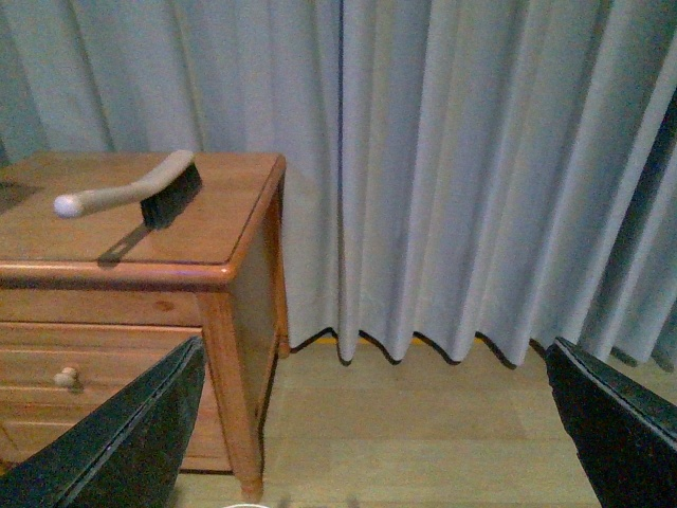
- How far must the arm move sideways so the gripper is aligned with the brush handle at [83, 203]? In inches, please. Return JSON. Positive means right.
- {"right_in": -10.0}
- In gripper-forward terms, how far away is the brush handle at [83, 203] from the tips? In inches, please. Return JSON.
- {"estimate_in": 11.6}
